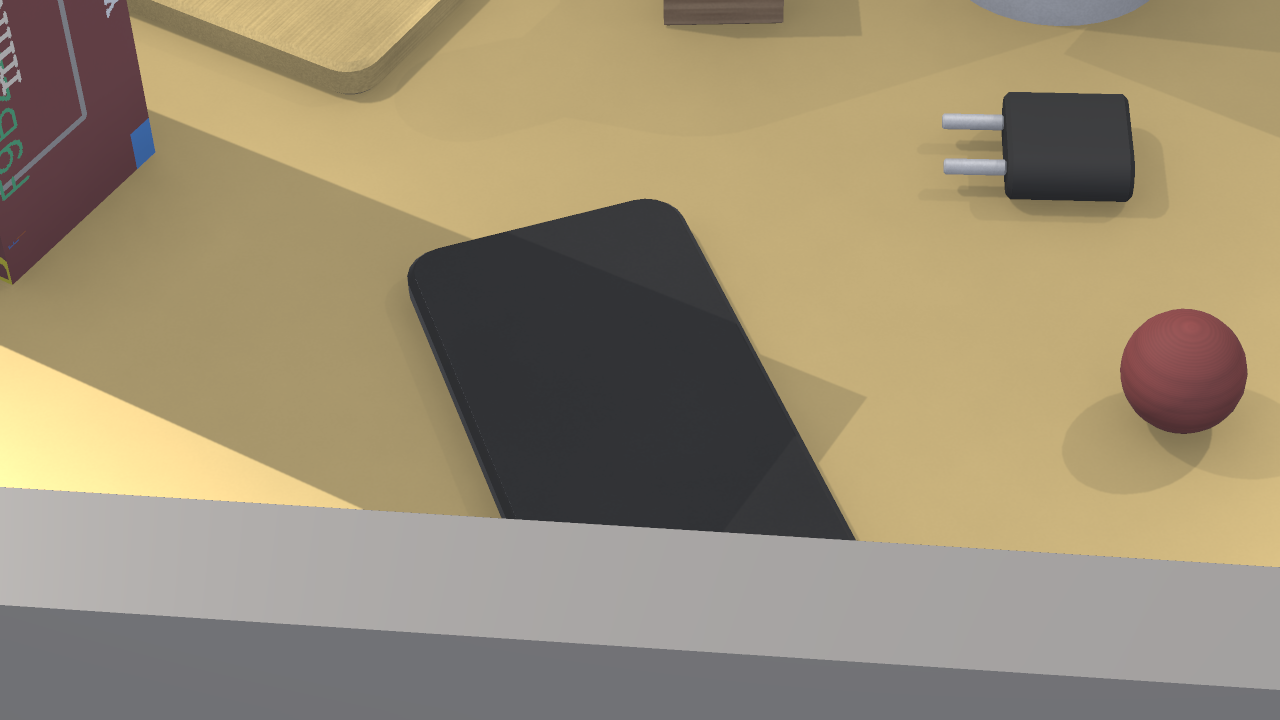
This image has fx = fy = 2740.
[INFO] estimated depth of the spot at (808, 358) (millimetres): 711
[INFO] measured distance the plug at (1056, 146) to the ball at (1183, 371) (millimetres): 100
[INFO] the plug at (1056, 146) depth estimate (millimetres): 745
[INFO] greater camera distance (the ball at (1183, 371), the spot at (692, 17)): spot at (692, 17)
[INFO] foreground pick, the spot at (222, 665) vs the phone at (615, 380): spot at (222, 665)
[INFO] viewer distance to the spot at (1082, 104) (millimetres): 757
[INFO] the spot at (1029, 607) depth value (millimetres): 349
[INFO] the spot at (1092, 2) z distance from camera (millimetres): 801
